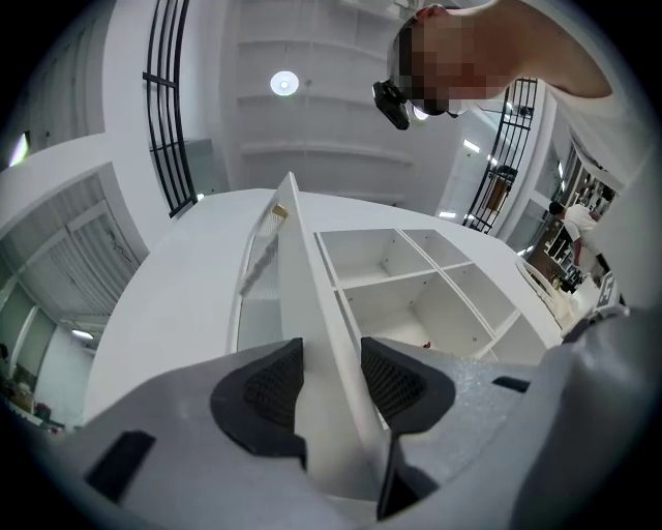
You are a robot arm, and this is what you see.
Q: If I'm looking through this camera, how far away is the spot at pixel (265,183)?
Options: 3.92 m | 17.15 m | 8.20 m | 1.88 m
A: 3.92 m
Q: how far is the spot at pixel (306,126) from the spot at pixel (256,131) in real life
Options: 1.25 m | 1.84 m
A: 1.25 m
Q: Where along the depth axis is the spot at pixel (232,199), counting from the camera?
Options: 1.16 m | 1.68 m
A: 1.68 m
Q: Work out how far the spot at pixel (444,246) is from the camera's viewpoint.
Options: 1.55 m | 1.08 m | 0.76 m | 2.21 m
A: 0.76 m
